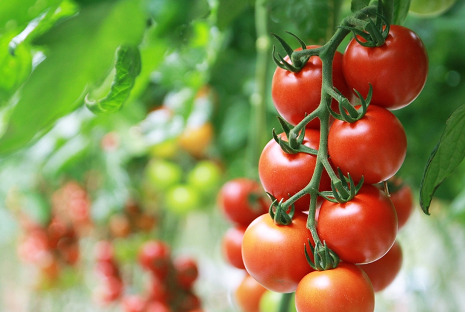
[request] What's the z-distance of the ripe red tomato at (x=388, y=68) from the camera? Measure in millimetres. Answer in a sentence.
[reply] The depth is 322 mm.
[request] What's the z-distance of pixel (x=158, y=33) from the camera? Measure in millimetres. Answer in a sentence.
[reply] The depth is 476 mm.
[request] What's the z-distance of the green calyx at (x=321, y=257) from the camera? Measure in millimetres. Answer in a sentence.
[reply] The depth is 320 mm.
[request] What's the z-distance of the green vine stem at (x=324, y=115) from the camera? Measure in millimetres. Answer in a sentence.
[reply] The depth is 323 mm.
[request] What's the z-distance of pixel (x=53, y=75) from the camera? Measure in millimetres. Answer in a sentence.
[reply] The depth is 428 mm.
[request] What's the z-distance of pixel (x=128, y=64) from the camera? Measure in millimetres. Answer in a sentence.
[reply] The depth is 355 mm.
